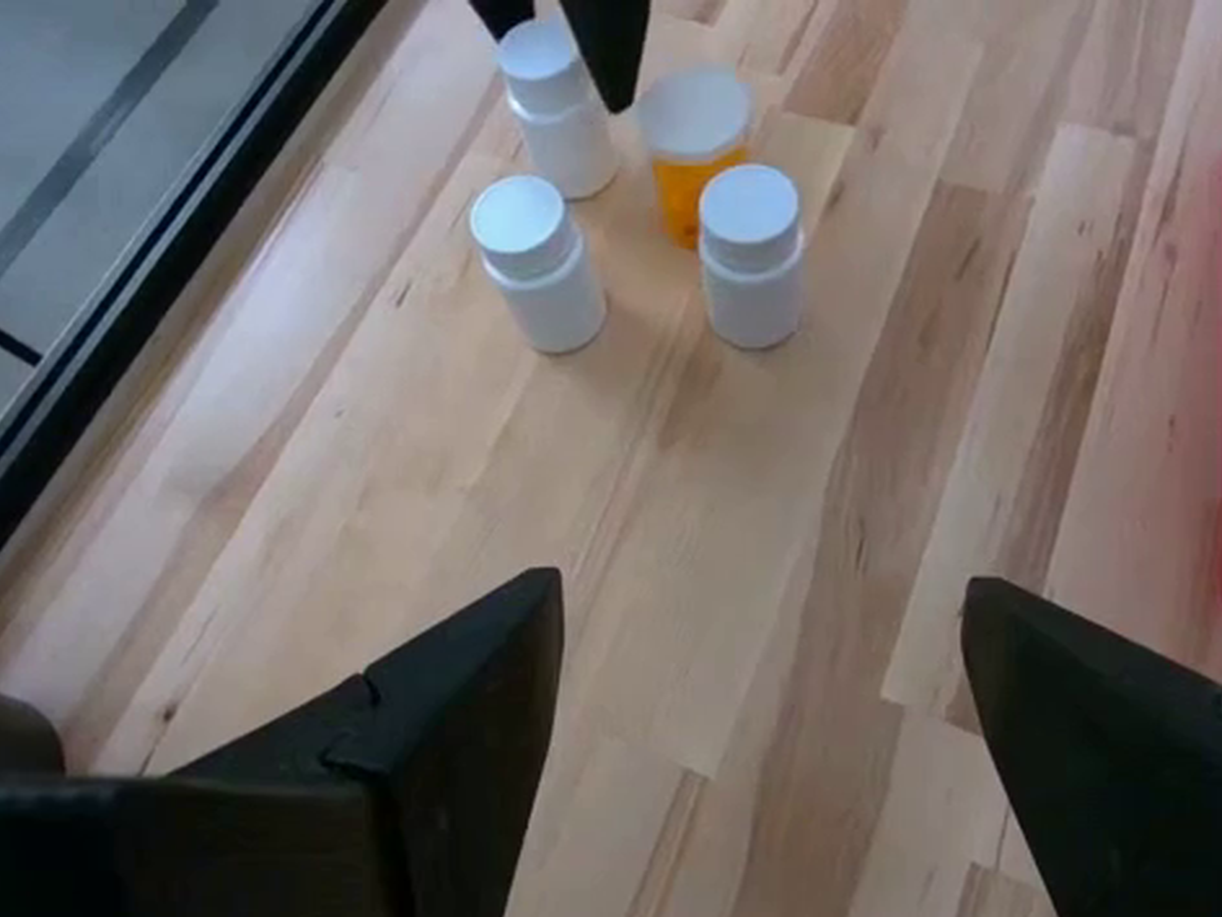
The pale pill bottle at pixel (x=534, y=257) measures 3.7 centimeters across.
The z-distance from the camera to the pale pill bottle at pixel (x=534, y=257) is 30.7 centimeters.
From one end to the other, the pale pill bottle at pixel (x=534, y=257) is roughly 7.4 centimeters.
